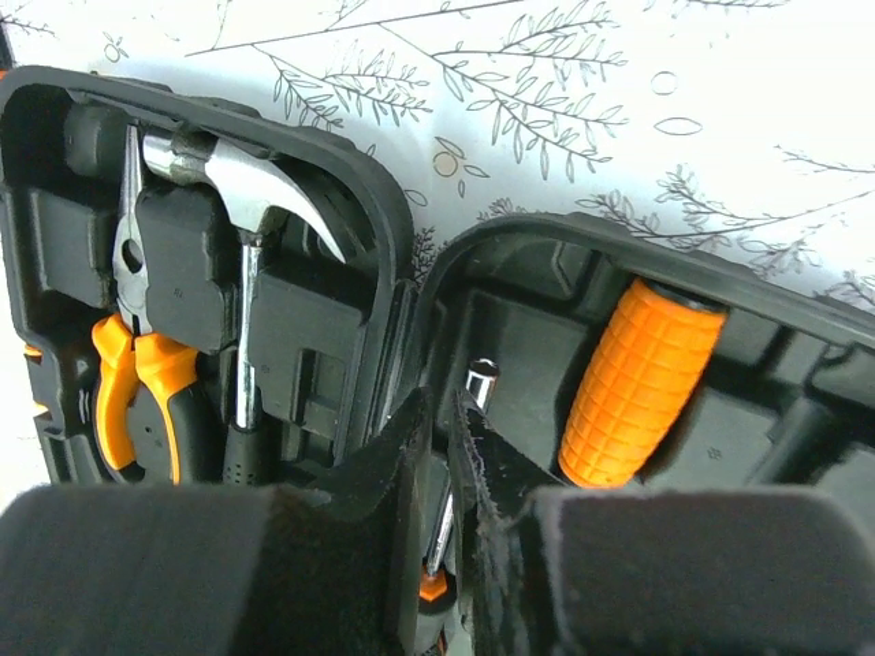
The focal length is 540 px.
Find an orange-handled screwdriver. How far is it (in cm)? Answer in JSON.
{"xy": [658, 342], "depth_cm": 12.9}
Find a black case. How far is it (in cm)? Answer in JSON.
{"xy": [521, 294], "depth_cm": 15.6}
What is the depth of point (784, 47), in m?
0.123
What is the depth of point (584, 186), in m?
0.149
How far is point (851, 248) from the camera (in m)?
0.135
